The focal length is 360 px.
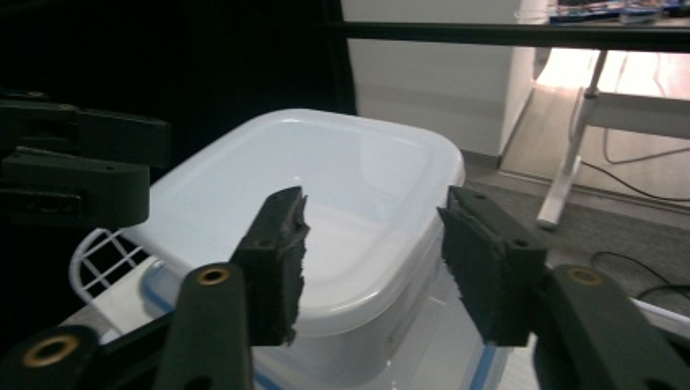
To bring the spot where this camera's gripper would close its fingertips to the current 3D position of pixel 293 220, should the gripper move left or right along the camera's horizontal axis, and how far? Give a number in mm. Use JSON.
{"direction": "left", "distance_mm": 23}

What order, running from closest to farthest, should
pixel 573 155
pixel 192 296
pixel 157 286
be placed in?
1. pixel 192 296
2. pixel 157 286
3. pixel 573 155

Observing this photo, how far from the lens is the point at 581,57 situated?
211.0 centimetres

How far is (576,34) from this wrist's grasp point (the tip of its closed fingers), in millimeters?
836

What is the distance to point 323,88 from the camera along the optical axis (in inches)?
62.48

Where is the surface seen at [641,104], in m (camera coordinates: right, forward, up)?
(1.045, 1.233, 0.316)

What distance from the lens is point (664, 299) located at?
1107 millimetres

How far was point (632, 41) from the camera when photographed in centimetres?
67.7

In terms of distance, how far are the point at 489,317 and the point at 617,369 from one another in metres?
0.03

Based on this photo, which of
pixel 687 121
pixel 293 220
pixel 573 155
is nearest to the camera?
pixel 293 220

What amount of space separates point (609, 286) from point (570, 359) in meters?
0.02

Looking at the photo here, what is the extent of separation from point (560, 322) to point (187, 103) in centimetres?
127.1

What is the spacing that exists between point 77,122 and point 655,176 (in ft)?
6.40

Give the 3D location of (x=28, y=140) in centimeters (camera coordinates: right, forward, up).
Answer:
(-14.1, 15.6, 2.4)

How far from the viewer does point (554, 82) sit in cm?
220.6

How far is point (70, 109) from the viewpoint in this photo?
6.51 inches

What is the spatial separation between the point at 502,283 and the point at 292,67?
146.7cm

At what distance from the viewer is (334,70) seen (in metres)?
1.56

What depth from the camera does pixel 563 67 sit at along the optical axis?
86.30 inches

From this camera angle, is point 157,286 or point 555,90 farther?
point 555,90

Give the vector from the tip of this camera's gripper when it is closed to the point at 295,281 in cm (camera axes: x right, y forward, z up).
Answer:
(-2.1, -2.5, -1.5)

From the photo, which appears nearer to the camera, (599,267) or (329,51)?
(599,267)

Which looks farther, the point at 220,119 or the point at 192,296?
the point at 220,119

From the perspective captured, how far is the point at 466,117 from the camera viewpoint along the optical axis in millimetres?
1585

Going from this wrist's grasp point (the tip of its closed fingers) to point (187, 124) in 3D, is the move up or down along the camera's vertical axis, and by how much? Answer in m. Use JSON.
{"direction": "up", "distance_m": 0.242}

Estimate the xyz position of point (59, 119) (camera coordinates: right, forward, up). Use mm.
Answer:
(-131, 162, 35)

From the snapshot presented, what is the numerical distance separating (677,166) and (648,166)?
0.343 feet
